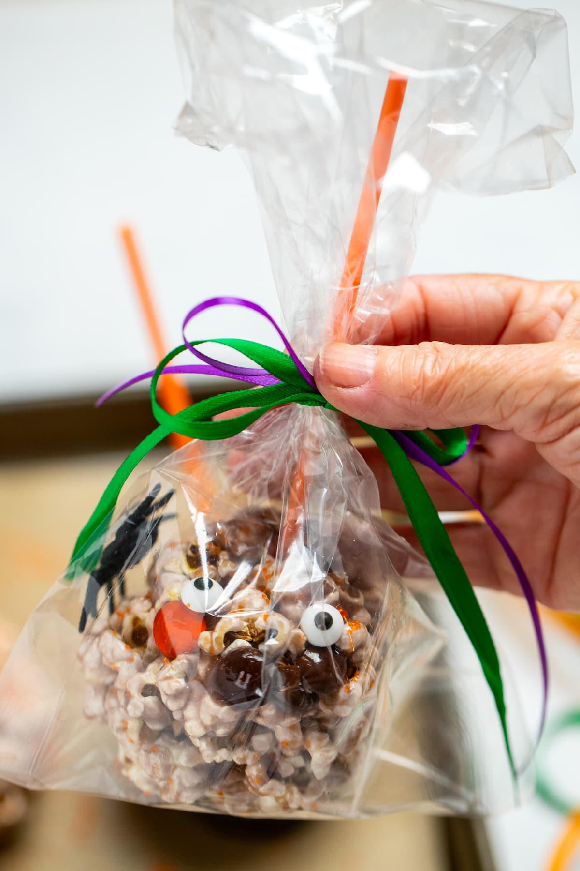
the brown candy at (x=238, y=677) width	1.3 centimetres
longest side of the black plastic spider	4.1 centimetres
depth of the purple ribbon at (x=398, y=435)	26.3 centimetres
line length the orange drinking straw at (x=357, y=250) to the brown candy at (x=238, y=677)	10.2 centimetres
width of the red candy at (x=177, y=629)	1.3 centimetres
